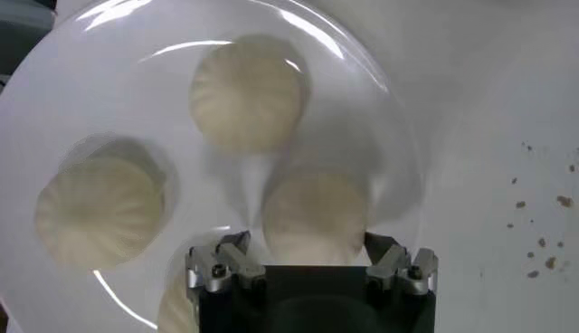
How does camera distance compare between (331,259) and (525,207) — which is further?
(525,207)

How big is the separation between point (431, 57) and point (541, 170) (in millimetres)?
141

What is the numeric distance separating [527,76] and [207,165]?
0.923 feet

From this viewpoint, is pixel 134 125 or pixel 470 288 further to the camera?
pixel 470 288

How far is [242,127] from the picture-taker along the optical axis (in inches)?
7.91

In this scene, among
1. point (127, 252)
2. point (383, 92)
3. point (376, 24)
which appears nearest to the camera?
point (127, 252)

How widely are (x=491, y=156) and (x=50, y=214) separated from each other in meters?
0.336

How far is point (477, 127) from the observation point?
0.253 metres

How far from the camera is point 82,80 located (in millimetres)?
211

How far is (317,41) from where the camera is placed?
8.53 inches

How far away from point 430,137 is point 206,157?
0.187 meters

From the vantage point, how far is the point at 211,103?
0.652 ft

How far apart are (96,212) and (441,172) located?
0.862 ft

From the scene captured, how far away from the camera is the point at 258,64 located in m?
0.198

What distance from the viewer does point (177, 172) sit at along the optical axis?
23.4 cm

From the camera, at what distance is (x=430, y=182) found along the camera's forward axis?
254 mm

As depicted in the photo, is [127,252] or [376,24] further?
[376,24]

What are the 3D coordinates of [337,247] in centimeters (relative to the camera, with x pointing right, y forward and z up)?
(3.4, 22.0, -5.9)

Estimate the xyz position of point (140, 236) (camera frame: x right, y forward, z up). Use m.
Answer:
(-0.105, 0.202, -0.047)

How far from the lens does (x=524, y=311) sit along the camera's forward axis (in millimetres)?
266

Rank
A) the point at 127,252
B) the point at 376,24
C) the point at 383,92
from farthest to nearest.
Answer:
the point at 376,24, the point at 383,92, the point at 127,252

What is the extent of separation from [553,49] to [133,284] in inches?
15.88

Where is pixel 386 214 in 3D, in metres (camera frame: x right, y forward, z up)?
(0.076, 0.240, -0.037)
